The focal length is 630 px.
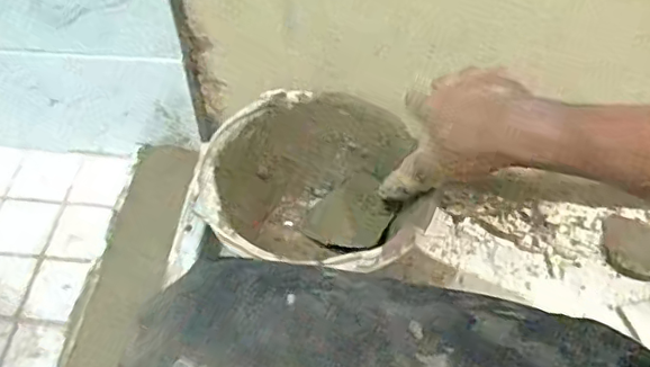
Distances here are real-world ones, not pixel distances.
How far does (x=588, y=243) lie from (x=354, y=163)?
0.340 meters

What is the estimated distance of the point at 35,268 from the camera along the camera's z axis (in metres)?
0.784

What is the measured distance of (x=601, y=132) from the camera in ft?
1.488

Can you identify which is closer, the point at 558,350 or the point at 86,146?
the point at 558,350

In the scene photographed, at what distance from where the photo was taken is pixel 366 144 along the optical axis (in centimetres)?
77.7

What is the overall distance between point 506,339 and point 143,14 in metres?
0.547

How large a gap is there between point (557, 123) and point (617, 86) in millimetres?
252

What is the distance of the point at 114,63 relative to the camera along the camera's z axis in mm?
749

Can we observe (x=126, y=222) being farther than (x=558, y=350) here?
Yes

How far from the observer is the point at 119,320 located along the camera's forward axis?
2.375ft

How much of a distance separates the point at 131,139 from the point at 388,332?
0.639 m

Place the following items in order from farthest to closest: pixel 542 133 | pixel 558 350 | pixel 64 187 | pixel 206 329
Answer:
pixel 64 187
pixel 542 133
pixel 558 350
pixel 206 329

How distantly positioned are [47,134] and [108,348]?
0.322 metres

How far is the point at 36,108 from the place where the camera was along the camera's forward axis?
815 mm

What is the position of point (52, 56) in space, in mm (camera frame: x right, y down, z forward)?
(-321, -149, 743)

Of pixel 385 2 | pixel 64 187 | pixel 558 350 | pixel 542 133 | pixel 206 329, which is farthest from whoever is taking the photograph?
pixel 64 187

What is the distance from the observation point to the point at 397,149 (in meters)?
0.778

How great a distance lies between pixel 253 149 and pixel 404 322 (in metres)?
0.474

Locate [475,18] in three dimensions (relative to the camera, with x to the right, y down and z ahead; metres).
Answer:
(0.158, -0.173, 0.663)

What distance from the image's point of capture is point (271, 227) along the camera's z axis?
2.677 feet

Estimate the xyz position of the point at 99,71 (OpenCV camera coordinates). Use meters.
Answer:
(-0.272, -0.135, 0.761)

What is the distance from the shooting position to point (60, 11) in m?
0.695

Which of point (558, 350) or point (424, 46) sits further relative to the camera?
point (424, 46)
